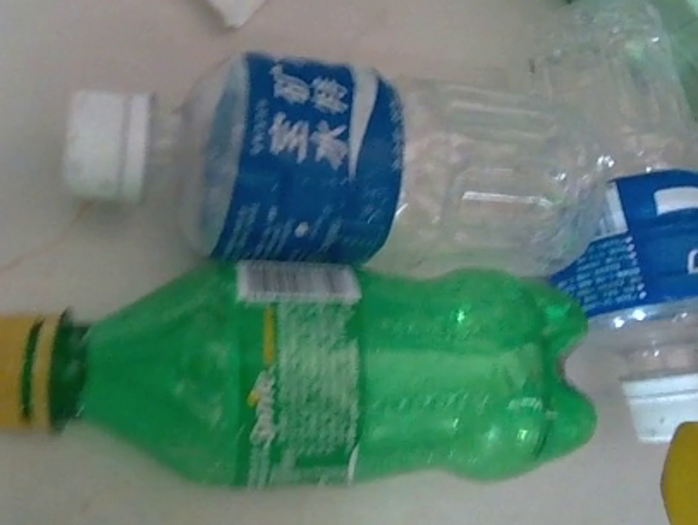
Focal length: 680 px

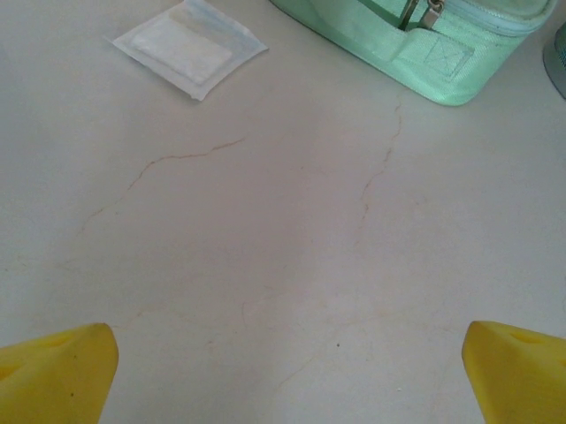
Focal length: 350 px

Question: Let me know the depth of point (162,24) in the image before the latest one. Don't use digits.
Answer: twenty-three centimetres

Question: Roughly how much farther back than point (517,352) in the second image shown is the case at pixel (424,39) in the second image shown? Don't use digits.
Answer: twenty-two centimetres

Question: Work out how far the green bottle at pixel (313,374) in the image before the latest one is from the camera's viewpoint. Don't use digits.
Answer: sixteen centimetres

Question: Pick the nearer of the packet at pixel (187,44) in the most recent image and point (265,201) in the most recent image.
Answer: point (265,201) in the most recent image

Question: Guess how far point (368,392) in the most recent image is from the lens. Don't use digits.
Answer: twenty centimetres

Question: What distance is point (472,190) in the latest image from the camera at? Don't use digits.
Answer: twenty-nine centimetres

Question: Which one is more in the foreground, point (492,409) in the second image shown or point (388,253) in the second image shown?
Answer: point (492,409) in the second image shown

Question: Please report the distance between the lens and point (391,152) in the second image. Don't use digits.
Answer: twenty-nine centimetres

